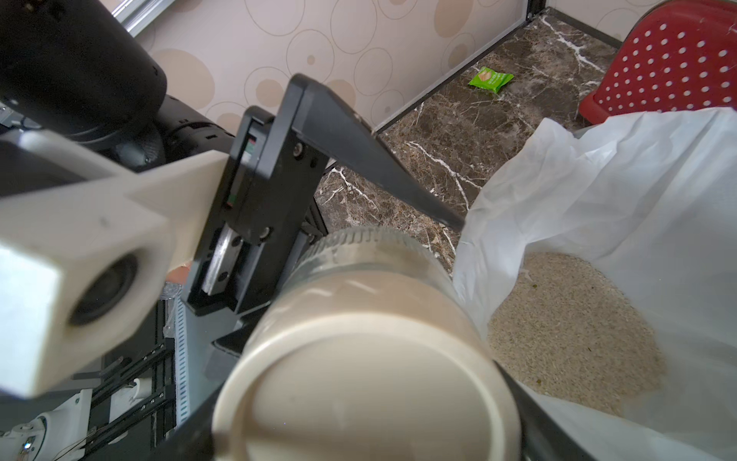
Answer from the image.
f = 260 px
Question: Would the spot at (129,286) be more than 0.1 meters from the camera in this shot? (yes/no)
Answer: No.

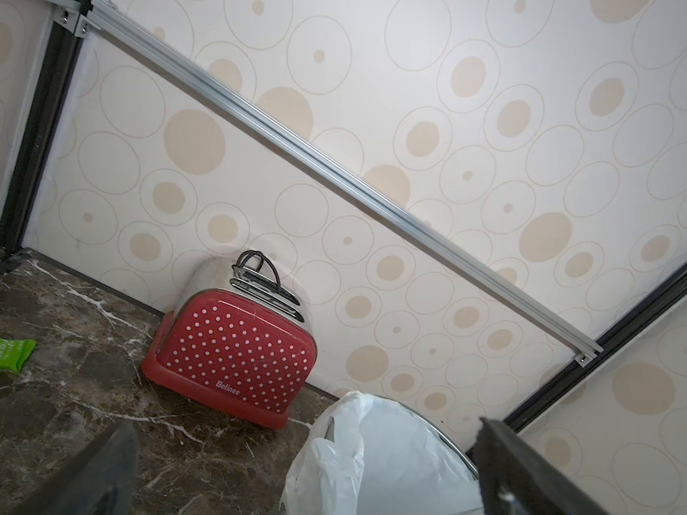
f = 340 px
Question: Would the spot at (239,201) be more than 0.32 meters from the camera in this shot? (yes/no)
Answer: Yes.

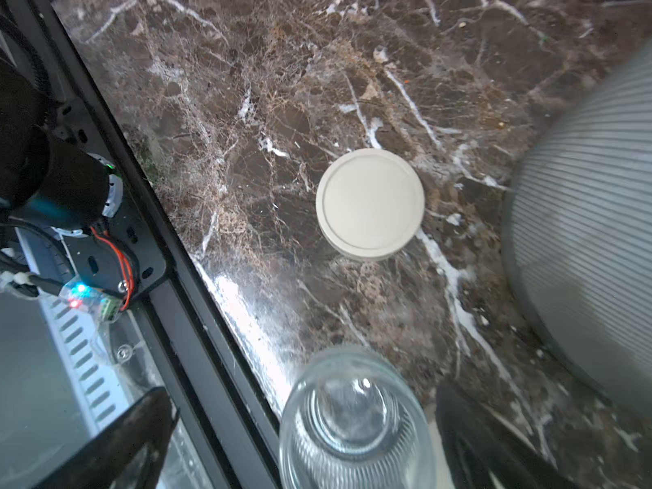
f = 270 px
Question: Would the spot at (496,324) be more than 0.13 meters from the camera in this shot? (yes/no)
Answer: Yes.

